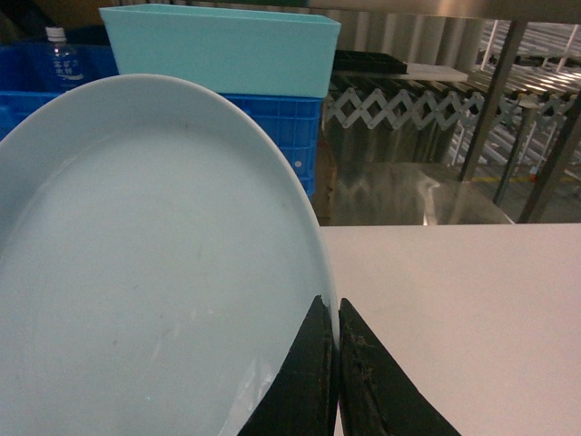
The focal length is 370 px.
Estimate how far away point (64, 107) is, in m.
0.14
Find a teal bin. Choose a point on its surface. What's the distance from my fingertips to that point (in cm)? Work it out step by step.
Where the fingertips would meet: pixel (327, 308), depth ≈ 10.1 cm
Teal bin: pixel (229, 50), depth ≈ 50.3 cm
Forward = object depth - fingertip depth = 50.3 - 10.1 = 40.2 cm
Right of the fingertips ≈ -9.9 cm
Down from the fingertips ≈ -26.6 cm
Total distance = sqrt(forward^2 + right^2 + down^2) = sqrt(40.2^2 + (-9.9)^2 + (-26.6)^2) = 49.2 cm
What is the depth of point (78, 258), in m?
0.15
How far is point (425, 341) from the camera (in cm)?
44.2
